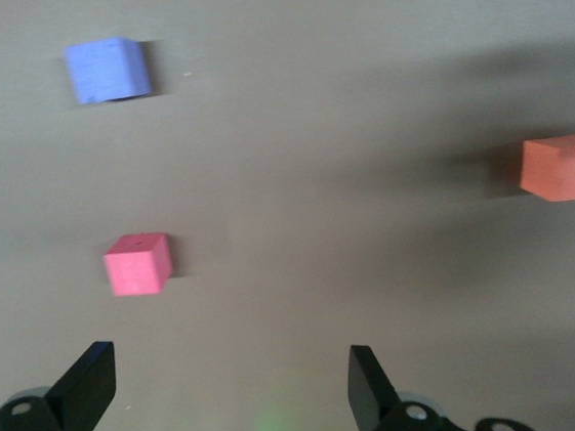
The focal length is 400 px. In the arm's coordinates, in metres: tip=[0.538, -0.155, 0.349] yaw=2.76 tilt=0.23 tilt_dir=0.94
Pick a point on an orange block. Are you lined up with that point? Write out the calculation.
Orange block: at (551, 176)
Spot straight below the gripper: (264, 179)
Gap right in the picture ≈ 0.319 m
Gap up in the picture ≈ 0.011 m
Picture right, in the arm's axes = (cos(yaw), sin(yaw)) = (cos(2.76), sin(2.76)) = (-0.928, 0.372)
Picture up, in the arm's axes = (-sin(yaw), cos(yaw)) = (-0.372, -0.928)
Move = gap right · picture right + gap up · picture up = 0.319 · (-0.928, 0.372) + 0.011 · (-0.372, -0.928) = (-0.300, 0.108) m
Goal = tip + move = (0.538, -0.155) + (-0.300, 0.108) = (0.238, -0.047) m
Length of the move = √((-0.300)² + 0.108²) = 0.319 m
Lined up (within 0.02 m)? 0.319 ≥ 0.02, so no
